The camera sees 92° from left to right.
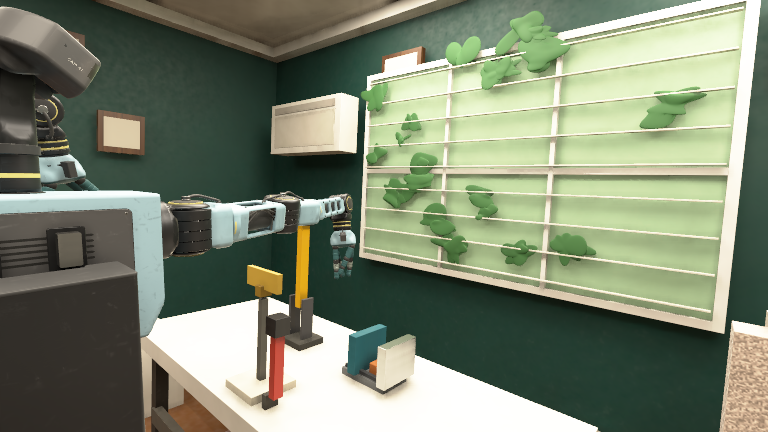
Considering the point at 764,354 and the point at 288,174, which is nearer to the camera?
the point at 764,354

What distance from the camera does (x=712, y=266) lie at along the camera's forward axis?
1.932 meters

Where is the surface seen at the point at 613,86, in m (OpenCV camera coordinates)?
(1.357, -0.766, 2.207)

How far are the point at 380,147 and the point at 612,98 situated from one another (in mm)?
1833

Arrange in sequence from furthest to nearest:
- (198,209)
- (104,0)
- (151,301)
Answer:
(104,0) → (198,209) → (151,301)

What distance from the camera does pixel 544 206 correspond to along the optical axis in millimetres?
2475

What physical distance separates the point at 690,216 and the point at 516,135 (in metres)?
1.089

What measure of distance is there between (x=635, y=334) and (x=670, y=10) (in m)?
1.837

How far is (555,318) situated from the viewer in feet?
8.351

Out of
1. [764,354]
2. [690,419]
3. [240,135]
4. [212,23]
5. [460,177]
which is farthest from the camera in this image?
[240,135]

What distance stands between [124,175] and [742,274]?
4.652 m

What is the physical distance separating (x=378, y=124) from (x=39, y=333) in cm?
310.3

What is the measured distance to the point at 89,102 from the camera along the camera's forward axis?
10.792ft

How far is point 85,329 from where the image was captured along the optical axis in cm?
43.3

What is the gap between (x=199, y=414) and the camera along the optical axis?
2.479 m

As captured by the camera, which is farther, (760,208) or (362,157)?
(362,157)

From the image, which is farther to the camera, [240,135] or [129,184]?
[240,135]

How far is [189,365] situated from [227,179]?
3.137m

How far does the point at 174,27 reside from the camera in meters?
3.730

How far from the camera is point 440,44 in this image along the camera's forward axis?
310.4cm

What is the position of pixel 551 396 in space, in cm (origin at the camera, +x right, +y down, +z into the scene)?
(115.4, 124.4, 257.1)

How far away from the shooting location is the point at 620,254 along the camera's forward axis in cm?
219.7

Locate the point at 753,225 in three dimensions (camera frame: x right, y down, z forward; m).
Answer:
(1.891, 0.049, 1.909)
